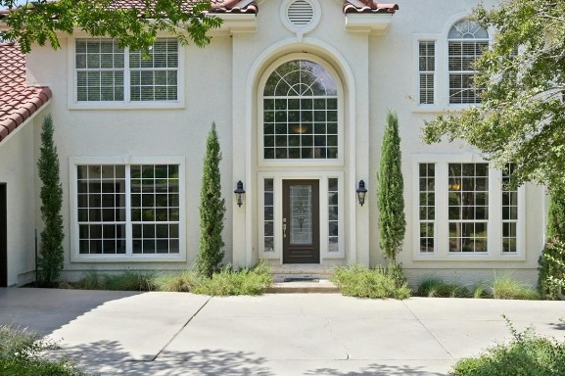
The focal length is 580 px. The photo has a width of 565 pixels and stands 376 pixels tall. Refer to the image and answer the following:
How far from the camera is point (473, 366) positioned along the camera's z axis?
22.2 ft

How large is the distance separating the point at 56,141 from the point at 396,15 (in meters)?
8.84

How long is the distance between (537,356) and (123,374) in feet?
15.8

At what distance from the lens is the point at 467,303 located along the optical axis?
11793 mm

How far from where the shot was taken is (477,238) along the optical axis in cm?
1382

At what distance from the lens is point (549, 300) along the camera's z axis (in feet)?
41.9

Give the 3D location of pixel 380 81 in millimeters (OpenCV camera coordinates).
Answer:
(2382, -2566, 13887)

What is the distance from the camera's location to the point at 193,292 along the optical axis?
12605 millimetres

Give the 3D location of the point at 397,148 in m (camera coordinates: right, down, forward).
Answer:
(2.69, -0.93, 13.39)

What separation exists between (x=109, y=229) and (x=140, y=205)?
0.99 meters

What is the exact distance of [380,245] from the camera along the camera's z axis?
44.1 ft

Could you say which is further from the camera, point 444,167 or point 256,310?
point 444,167

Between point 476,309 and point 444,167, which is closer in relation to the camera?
point 476,309

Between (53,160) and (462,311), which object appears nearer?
(462,311)

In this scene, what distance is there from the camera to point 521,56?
9235 millimetres

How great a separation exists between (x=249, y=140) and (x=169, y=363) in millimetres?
7255

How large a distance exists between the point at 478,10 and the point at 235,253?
7.55 metres

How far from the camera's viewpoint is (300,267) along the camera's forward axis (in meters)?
14.2

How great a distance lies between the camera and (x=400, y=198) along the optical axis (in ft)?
43.4

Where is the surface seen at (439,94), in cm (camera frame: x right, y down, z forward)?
(380, -226, 1385)

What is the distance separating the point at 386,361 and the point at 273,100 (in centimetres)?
848
